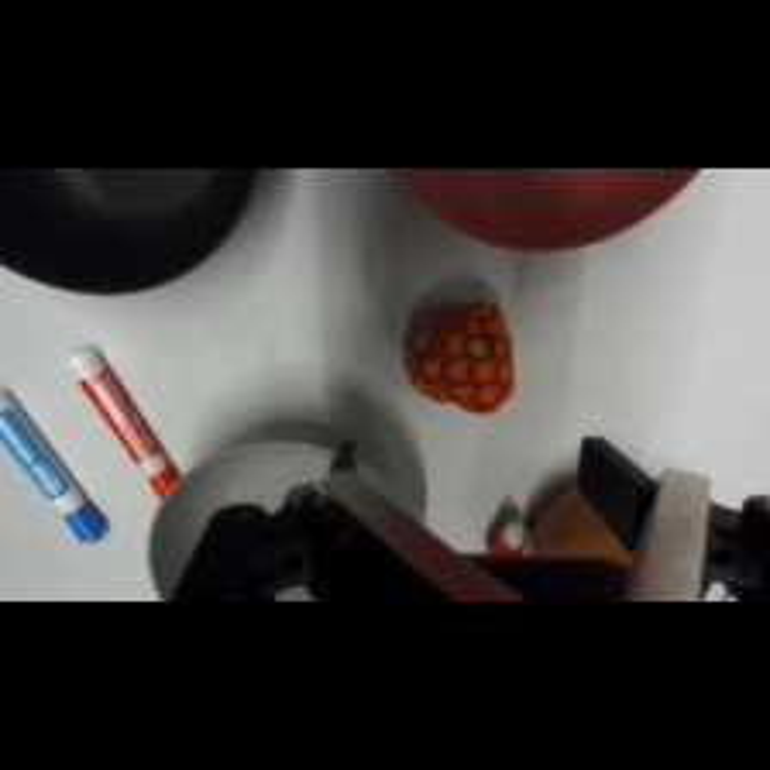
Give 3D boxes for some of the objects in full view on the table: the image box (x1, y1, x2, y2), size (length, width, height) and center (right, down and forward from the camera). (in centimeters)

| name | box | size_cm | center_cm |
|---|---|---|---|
| orange patterned beanbag | [406, 302, 516, 412] | [5.5, 5.5, 5.9] | [4.1, -1.9, 24.6] |

